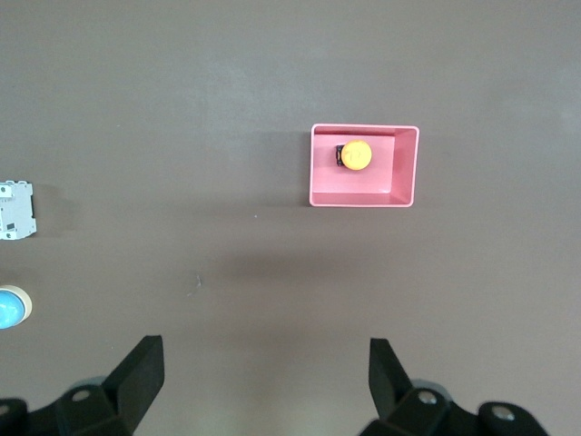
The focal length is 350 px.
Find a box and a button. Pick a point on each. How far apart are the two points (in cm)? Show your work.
Box: pixel (408, 176), depth ≈ 49.4 cm
Button: pixel (356, 155), depth ≈ 45.4 cm
Offset across the image ≈ 8.3 cm
Depth offset = 49.4 − 45.4 = 4.0 cm
Distance = √(offset across the image² + depth offset²) = √(8.3² + 4.0²) = 9.2 cm
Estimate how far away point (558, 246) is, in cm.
59.2
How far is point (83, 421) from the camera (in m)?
0.096
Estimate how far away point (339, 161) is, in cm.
52.1
